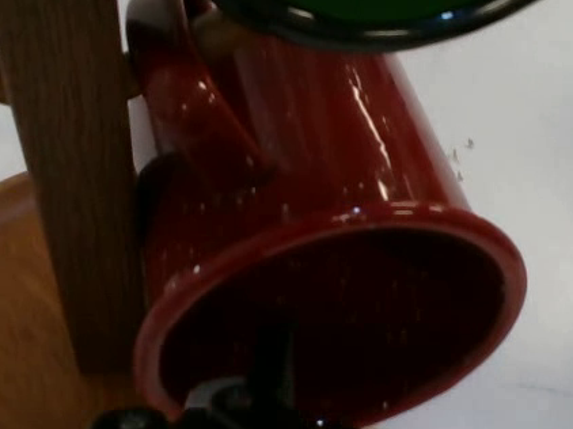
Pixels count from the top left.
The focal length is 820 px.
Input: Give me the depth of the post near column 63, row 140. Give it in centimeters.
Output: 18.1 cm.
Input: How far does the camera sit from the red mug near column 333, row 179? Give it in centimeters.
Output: 18.0 cm.
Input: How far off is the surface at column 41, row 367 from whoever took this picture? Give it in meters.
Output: 0.279 m.
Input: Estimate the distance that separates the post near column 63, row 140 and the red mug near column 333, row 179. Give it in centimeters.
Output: 5.9 cm.
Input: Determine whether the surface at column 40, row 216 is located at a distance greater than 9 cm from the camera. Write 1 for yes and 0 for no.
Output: 1
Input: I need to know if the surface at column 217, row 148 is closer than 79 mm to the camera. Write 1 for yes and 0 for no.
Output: 0
